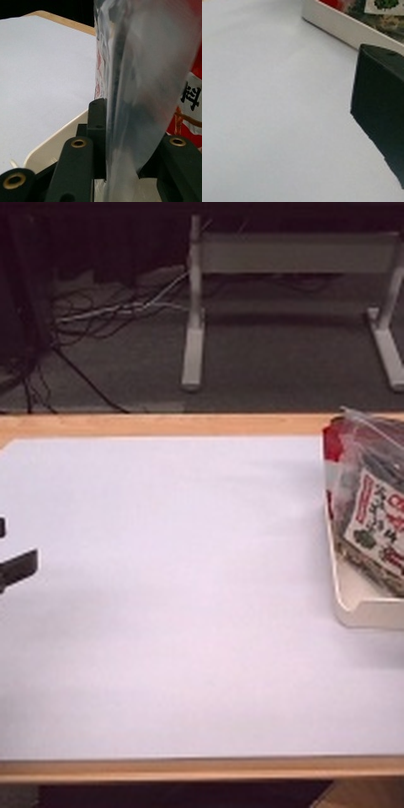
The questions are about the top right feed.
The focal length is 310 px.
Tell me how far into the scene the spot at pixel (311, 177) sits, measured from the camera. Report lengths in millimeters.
Roughly 315 mm.
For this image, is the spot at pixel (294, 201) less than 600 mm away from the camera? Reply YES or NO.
YES
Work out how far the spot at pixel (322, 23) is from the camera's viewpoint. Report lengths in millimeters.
516 mm or so.
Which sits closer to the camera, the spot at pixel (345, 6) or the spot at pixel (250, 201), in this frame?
Looks like the spot at pixel (250, 201).
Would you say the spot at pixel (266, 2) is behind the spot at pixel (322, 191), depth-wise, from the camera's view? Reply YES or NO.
YES
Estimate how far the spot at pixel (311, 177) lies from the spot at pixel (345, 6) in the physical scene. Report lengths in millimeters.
Best guess: 291 mm.
